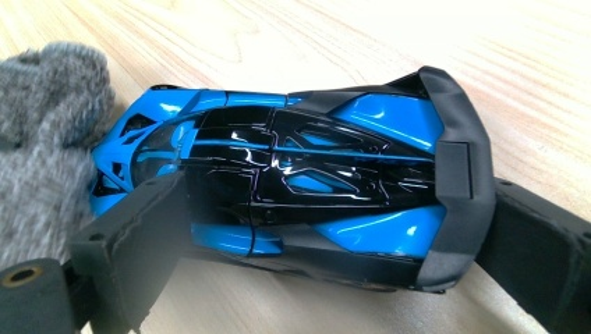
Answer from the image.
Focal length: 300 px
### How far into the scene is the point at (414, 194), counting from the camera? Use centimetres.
I'd estimate 7.4 cm.

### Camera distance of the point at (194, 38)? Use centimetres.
18.3 cm.

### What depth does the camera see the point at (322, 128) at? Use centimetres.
Somewhere near 8.4 cm.

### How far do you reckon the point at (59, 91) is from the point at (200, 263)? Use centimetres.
It's about 9.1 cm.

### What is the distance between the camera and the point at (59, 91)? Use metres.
0.123 m from the camera.

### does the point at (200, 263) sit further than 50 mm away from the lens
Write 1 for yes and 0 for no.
1

